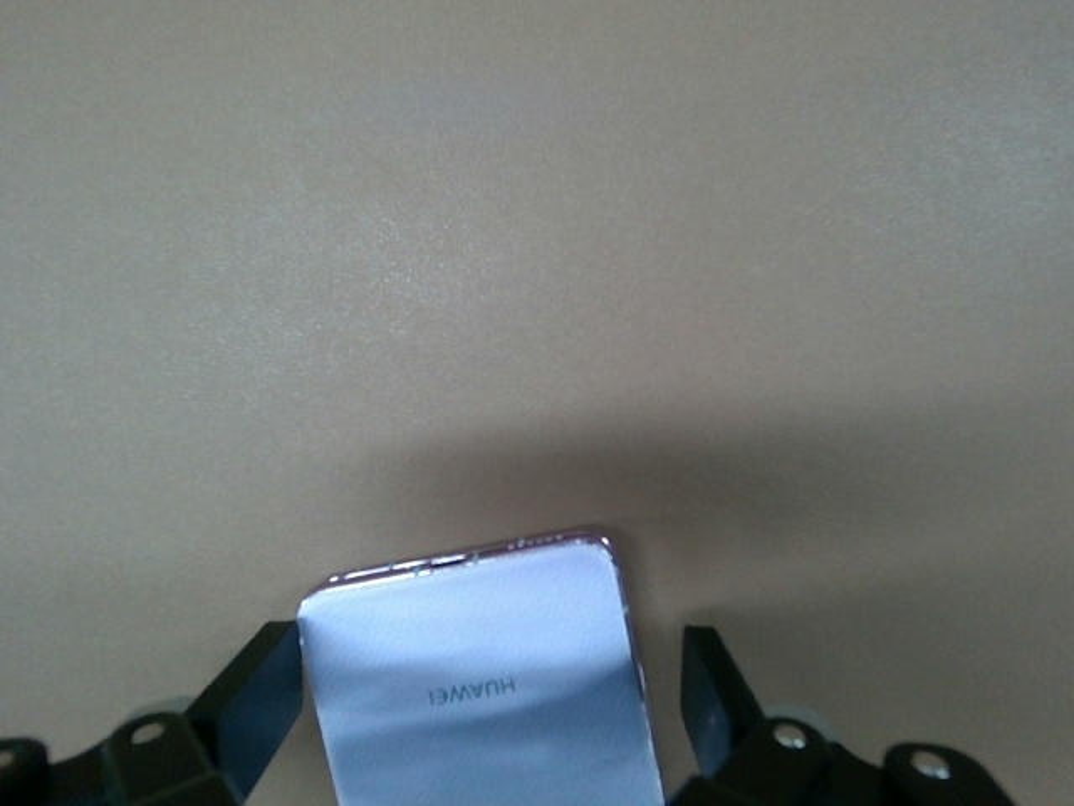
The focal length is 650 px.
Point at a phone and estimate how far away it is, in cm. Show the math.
Position in the image: (475, 675)
Opposite edges: (319, 718), (636, 664)
Size in the image = √((636 − 319)² + (718 − 664)²) = 322 px
Real size ≈ 7.4 cm
Distance from the camera = focal length × real size ÷ size in the image = 650 × 7.4 ÷ 322 = 14.9 cm
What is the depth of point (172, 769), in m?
0.098
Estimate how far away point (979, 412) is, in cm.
16.3
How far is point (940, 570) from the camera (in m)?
0.164
